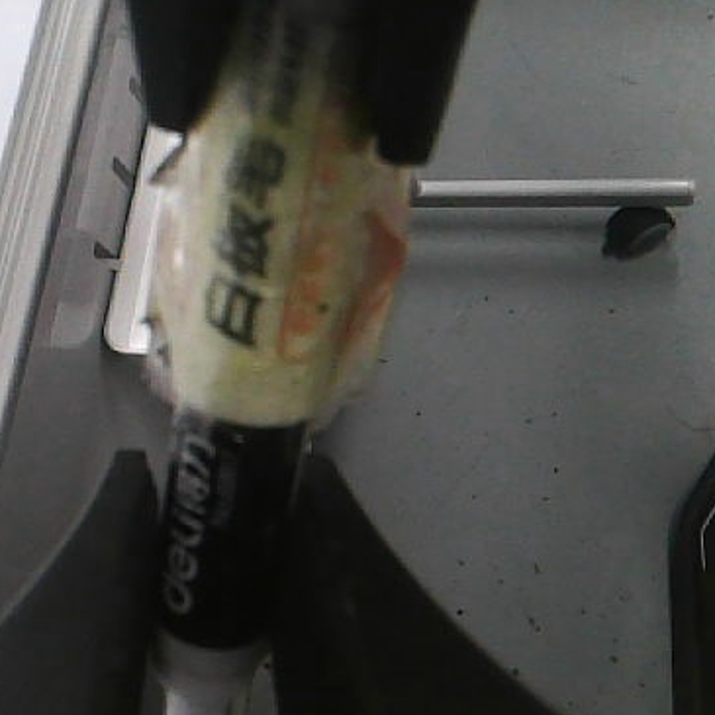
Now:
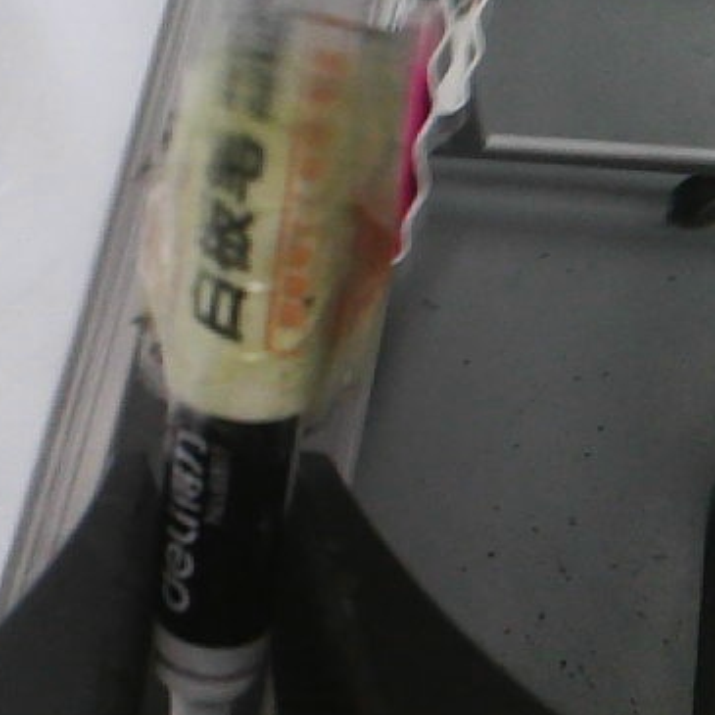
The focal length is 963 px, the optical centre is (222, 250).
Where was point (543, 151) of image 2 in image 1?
[475, 195]
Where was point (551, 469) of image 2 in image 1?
[511, 514]
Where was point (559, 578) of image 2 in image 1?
[528, 627]
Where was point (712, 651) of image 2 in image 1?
[684, 692]
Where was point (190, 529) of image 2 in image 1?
moved
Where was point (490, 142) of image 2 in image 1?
[425, 189]
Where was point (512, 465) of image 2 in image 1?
[472, 513]
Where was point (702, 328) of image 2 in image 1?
[647, 358]
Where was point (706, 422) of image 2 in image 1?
[659, 454]
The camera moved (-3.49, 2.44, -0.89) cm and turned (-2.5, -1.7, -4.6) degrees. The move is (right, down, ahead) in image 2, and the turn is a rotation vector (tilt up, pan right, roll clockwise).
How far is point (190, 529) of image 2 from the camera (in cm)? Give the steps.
Match in image 1: it moved, so can't triangulate
Estimated depth ≈ 9.8 cm
